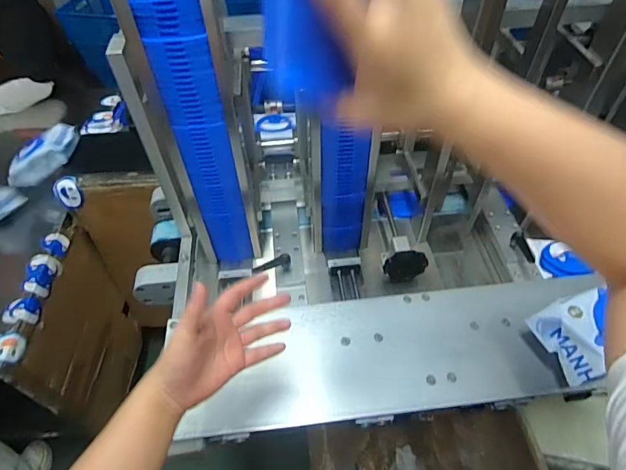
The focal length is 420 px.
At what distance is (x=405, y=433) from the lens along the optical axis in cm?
138.3

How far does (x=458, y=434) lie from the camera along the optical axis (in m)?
1.332

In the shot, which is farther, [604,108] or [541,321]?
[604,108]

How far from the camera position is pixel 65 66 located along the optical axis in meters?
1.535

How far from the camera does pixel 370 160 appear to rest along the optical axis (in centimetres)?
63.3

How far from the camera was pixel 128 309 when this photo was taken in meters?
1.351

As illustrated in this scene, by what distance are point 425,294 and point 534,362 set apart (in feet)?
0.574

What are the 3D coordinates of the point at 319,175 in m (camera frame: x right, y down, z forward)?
(0.011, -0.092, 0.646)

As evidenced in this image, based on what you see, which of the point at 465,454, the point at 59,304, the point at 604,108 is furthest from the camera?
the point at 465,454

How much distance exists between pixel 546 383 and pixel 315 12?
0.558 m

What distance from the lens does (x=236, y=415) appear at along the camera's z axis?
1.843ft

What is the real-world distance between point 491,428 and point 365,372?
911mm

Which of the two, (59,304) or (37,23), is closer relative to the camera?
(59,304)

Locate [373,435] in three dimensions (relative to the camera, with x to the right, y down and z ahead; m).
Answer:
(0.200, 0.662, 1.380)

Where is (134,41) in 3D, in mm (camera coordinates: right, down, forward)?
(-196, -213, 462)

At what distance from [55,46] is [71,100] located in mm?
184

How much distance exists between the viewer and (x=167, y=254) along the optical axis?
2.742 feet

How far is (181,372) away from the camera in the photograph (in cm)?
39.2

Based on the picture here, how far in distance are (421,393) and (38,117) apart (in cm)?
161.9

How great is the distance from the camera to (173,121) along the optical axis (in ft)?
1.777

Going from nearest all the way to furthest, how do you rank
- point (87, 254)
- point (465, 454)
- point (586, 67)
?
point (586, 67) < point (87, 254) < point (465, 454)

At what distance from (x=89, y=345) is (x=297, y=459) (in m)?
0.688
